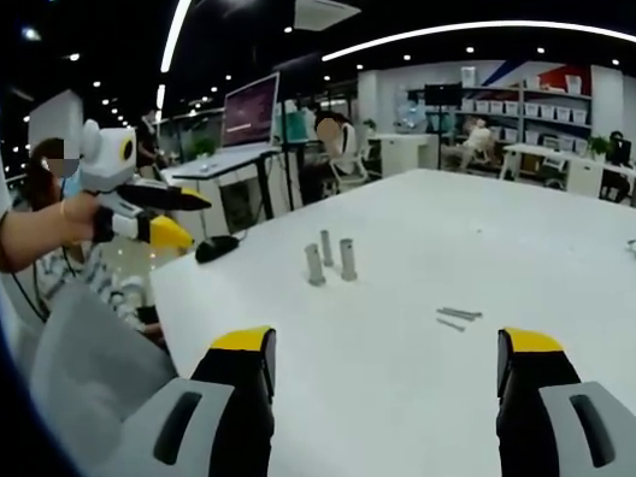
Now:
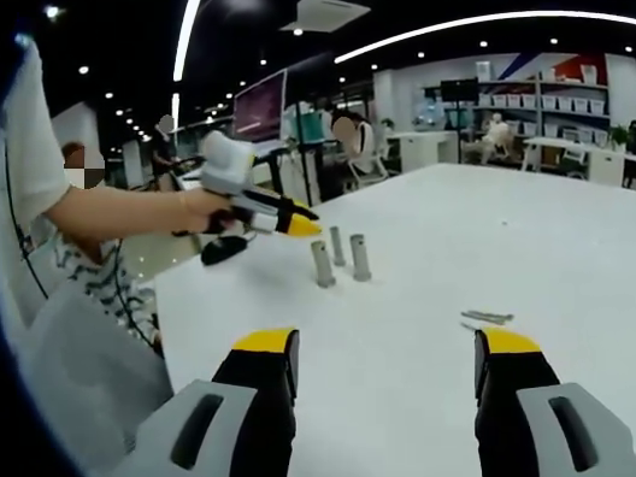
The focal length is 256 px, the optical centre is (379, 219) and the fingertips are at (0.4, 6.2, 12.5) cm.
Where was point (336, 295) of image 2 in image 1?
[326, 294]
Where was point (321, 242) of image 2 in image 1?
[314, 246]
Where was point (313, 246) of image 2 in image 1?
[307, 249]
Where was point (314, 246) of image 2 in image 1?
[308, 249]
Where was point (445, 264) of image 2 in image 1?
[425, 267]
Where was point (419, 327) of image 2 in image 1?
[402, 322]
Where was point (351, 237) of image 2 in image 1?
[340, 241]
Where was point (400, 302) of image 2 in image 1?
[385, 301]
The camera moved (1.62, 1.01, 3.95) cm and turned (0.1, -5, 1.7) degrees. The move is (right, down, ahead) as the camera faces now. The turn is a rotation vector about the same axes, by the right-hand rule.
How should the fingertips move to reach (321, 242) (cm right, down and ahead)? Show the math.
In image 1: (314, 246)
Lens distortion: small
Without the rotation = (314, 246) rotated by (-0.1, 5, -1.7) degrees = (338, 248)
Parallax in x = 338 - 321 = 17 px
Pixels from centre = 338 - 379 = -41 px
Depth = (focal length * move right - pixels from centre * move ahead) / parallax = (256 * 1.62 - (-41) * 3.95) / 17 = (414.72 - (-161.95)) / 17 = 576.67 / 17 = 33.9 cm
Right of the camera = (x - centre x) * depth / focal length = (321 - 379) * 33.9 / 256 = -7.7 cm
Down from the camera = (y - centre y) * depth / focal length = (242 - 219) * 33.9 / 256 = 3.0 cm
Offset = (right, down, depth) - fingertips = (-7.7, 3.0, 33.9) - (0.4, 6.2, 12.5) = (-8.1, -3.2, 21.4) cm
If I closed now, would that point be between the fingertips? no
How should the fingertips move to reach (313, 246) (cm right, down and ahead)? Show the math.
In image 1: (307, 249)
Lens distortion: small
Without the rotation = (307, 249) rotated by (-0.1, 5, -1.7) degrees = (331, 251)
Parallax in x = 331 - 313 = 18 px
Pixels from centre = 331 - 379 = -48 px
Depth = (focal length * move right - pixels from centre * move ahead) / parallax = (256 * 1.62 - (-48) * 3.95) / 18 = (414.72 - (-189.6)) / 18 = 604.32 / 18 = 33.6 cm
Right of the camera = (x - centre x) * depth / focal length = (313 - 379) * 33.6 / 256 = -8.7 cm
Down from the camera = (y - centre y) * depth / focal length = (246 - 219) * 33.6 / 256 = 3.5 cm
Offset = (right, down, depth) - fingertips = (-8.7, 3.5, 33.6) - (0.4, 6.2, 12.5) = (-9.1, -2.7, 21.1) cm
If I closed now, would that point be between the fingertips? no
